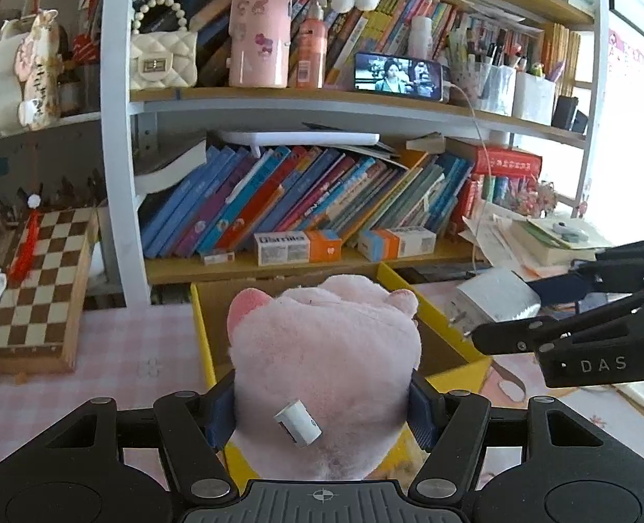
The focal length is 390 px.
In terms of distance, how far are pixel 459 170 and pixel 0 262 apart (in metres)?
0.878

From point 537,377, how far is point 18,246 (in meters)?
0.787

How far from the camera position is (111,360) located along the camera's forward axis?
17.23 inches

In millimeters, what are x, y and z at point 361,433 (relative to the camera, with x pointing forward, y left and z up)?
(108, -12, -52)

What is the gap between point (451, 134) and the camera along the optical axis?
86.0cm

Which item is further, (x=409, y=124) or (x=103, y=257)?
(x=409, y=124)

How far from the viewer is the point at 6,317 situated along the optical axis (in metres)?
0.383

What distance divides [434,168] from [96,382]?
0.676 metres

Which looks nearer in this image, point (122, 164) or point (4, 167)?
point (122, 164)

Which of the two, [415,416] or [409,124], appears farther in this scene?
[409,124]

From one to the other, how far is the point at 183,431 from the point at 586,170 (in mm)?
926

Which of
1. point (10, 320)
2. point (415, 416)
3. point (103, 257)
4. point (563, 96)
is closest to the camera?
point (415, 416)

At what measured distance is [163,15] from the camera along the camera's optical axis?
0.451 metres

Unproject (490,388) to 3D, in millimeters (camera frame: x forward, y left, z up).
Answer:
(433, -213, -158)

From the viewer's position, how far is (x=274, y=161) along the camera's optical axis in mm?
628

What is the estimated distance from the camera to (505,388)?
432mm

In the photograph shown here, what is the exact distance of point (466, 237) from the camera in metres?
0.700

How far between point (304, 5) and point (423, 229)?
18.18 inches

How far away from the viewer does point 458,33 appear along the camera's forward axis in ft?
1.895

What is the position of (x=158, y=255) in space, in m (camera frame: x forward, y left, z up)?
(0.631, 0.286, 0.013)

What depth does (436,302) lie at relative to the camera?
2.081 feet

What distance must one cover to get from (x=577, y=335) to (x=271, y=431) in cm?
12.6

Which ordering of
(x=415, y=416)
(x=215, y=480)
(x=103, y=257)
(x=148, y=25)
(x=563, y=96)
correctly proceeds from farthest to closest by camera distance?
1. (x=563, y=96)
2. (x=103, y=257)
3. (x=148, y=25)
4. (x=415, y=416)
5. (x=215, y=480)
